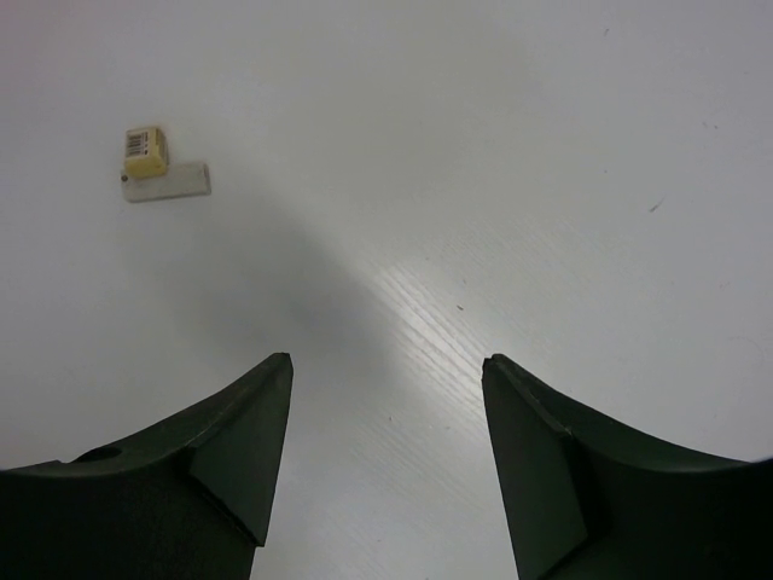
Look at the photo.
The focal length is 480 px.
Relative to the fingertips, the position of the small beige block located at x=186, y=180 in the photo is higher.
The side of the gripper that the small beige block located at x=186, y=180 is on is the left.
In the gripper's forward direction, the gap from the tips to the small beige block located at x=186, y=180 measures 18 cm.
